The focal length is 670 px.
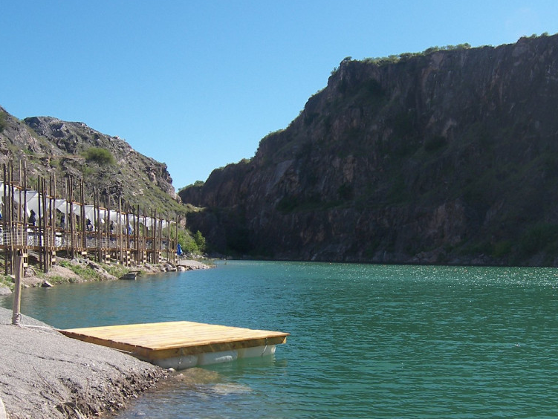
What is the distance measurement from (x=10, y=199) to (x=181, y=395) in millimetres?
33732

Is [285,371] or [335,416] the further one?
[285,371]

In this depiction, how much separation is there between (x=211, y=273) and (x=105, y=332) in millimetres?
60935

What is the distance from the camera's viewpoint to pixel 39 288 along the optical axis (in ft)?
141

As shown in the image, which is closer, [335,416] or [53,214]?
[335,416]

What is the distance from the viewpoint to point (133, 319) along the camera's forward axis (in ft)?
88.7

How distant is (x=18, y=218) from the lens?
4823 cm

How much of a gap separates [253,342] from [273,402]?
212 inches

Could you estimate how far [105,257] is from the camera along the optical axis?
70665mm

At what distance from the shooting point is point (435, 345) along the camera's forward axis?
21.3m

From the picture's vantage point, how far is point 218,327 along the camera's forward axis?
2114cm

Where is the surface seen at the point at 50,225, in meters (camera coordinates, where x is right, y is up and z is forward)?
(-18.73, -1.41, 56.07)

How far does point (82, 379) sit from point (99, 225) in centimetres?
6138

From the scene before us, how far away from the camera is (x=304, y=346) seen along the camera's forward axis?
21.2 meters

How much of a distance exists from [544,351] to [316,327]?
353 inches

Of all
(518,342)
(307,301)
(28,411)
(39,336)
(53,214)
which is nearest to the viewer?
(28,411)

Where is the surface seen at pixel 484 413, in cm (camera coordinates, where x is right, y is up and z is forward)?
(401, -398, 1258)

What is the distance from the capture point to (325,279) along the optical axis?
209 feet

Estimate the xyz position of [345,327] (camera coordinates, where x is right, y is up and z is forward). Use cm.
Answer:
(262, -470, 2604)

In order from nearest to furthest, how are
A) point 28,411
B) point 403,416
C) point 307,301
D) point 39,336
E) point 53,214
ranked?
1. point 28,411
2. point 403,416
3. point 39,336
4. point 307,301
5. point 53,214

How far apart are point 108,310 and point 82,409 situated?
1946cm

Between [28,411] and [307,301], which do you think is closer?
[28,411]

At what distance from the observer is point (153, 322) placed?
23.8 m
